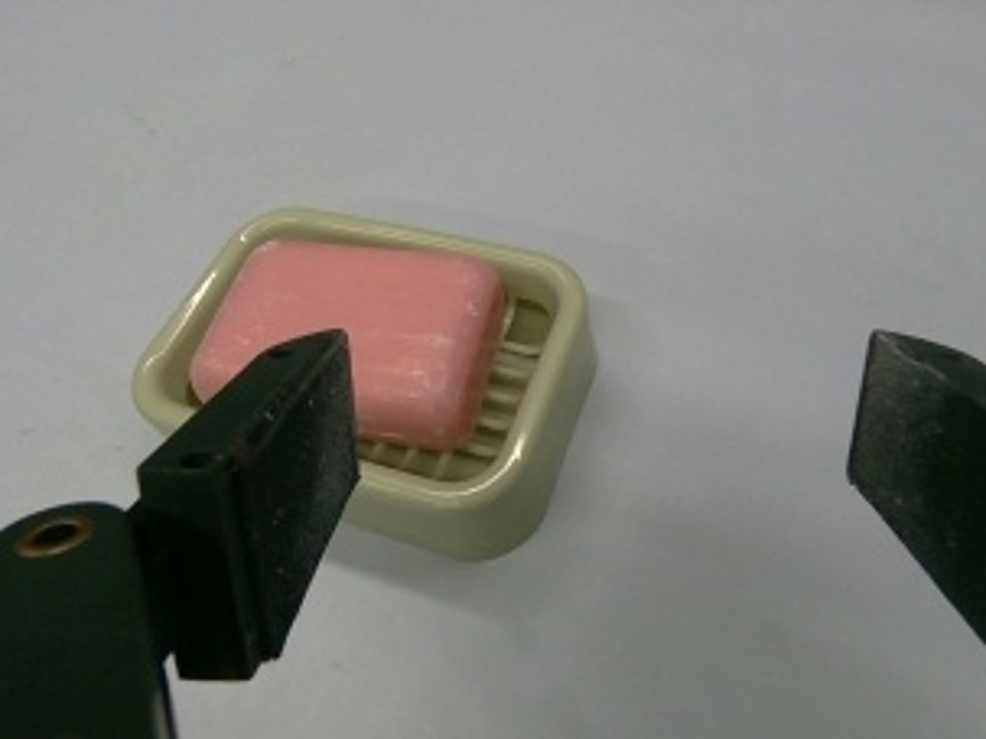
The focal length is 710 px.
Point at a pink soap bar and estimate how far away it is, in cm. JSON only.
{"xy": [414, 301], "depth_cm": 19.0}
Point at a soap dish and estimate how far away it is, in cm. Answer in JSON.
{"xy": [457, 502], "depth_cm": 17.2}
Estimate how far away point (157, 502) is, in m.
0.07
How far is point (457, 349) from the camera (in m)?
0.18
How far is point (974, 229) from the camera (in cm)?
24.1
